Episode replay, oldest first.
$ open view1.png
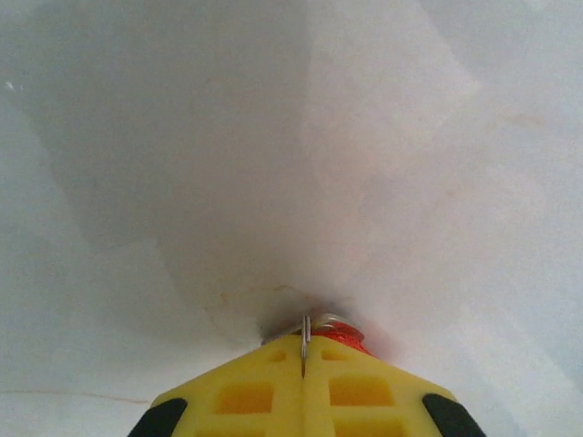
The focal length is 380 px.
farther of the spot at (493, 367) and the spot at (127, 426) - The spot at (493, 367)
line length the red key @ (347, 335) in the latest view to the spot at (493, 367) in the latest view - 7.6 cm
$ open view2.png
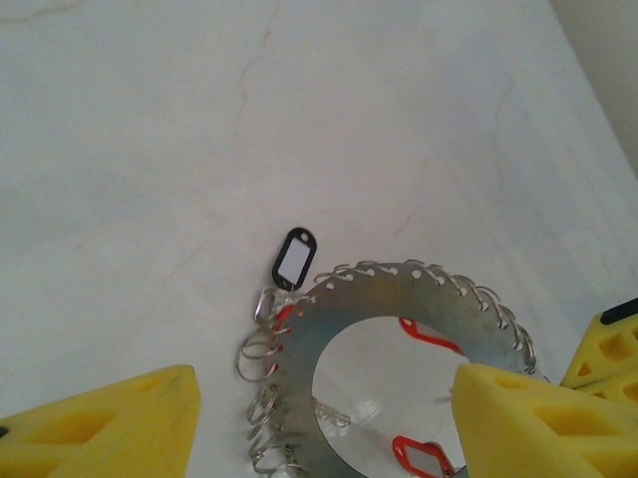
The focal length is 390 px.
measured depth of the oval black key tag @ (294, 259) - 25.3 cm
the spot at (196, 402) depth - 9.3 cm
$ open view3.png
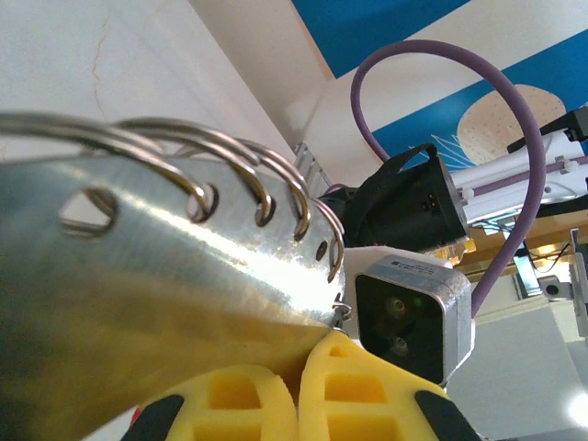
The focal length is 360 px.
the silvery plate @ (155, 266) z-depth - 6.3 cm
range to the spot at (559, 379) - 176.3 cm
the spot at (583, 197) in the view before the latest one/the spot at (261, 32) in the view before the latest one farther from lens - The spot at (583, 197) in the view before the latest one
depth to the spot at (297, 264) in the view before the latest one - 25.3 cm
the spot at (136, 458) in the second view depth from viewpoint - 6.5 cm
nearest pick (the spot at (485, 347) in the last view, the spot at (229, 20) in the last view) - The spot at (229, 20) in the last view
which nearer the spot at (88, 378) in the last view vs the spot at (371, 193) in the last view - The spot at (88, 378) in the last view
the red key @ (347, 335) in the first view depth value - 10.0 cm
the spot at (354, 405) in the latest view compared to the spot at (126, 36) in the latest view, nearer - The spot at (354, 405) in the latest view
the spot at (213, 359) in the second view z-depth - 21.4 cm
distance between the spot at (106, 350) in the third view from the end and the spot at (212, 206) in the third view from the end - 4.5 cm
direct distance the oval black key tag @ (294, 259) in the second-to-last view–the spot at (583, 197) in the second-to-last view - 40.3 cm
